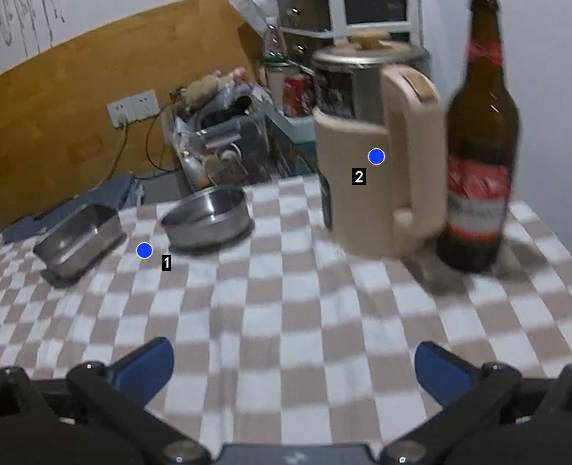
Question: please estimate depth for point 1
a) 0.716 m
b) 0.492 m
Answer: b)

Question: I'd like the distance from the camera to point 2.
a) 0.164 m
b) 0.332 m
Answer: b)

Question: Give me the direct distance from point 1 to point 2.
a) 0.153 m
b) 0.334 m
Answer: b)

